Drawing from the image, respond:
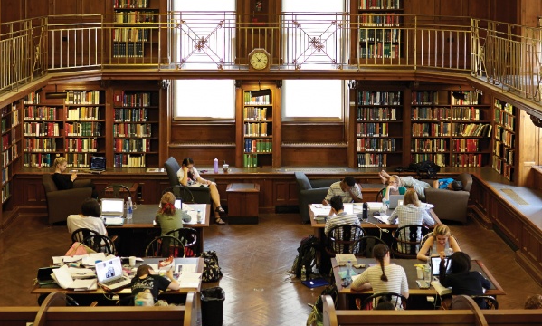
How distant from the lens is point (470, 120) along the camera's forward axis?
15.3 metres

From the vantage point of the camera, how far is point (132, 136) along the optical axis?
1524 cm

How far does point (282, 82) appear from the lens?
15.5 m

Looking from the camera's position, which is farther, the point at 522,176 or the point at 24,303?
the point at 522,176

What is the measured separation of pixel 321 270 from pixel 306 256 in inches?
10.5

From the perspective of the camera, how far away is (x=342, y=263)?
9492mm

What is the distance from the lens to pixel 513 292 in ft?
36.0

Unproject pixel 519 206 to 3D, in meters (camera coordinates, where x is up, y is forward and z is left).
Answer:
(-0.54, 12.56, -3.13)

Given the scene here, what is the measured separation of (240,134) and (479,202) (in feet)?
12.1

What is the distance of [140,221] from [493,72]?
16.6 ft

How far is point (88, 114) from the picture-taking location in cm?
1509

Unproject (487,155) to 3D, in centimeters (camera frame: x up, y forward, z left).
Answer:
(12, 1533, -332)

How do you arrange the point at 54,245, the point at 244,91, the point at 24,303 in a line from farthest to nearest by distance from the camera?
the point at 244,91
the point at 54,245
the point at 24,303

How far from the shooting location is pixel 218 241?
1315cm

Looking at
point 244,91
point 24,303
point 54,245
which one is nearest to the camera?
point 24,303

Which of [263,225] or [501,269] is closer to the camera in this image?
[501,269]

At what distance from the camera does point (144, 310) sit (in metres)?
6.66

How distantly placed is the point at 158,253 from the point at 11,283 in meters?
1.82

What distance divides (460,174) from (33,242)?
6129 mm

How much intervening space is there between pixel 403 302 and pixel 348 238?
2.36 metres

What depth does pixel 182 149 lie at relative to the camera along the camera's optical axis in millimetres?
15452

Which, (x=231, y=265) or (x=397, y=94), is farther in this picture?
(x=397, y=94)

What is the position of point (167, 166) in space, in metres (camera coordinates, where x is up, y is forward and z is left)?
(-0.04, 13.90, 1.44)
